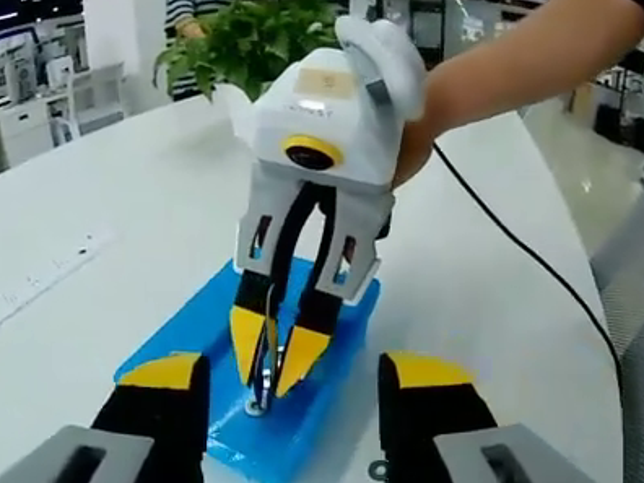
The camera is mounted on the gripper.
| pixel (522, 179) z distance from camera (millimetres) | 545 |
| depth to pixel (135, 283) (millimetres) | 320 |
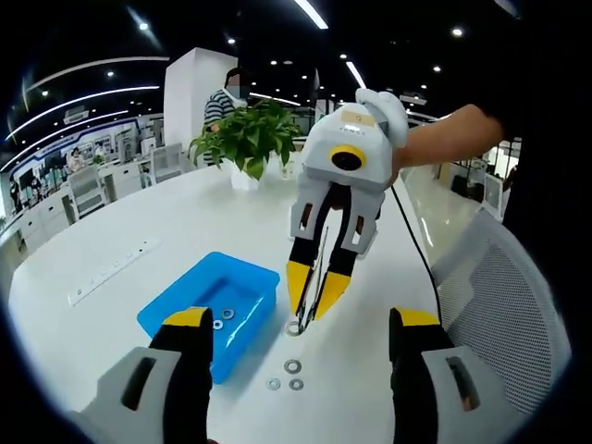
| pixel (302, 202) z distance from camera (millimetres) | 180 |
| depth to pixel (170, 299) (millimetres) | 203 |
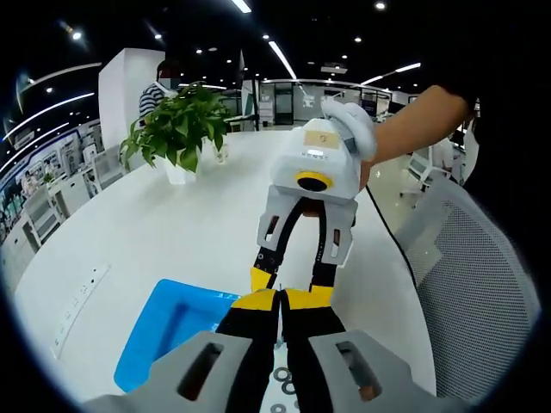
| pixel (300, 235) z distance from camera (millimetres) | 346 |
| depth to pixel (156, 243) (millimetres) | 319 |
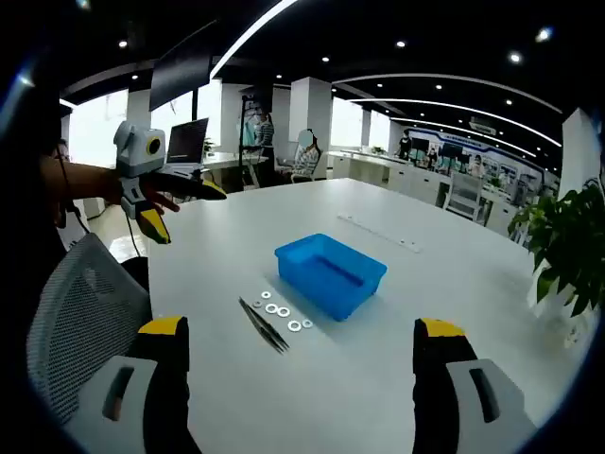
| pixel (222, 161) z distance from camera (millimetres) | 2100 |
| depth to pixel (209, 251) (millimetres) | 427 |
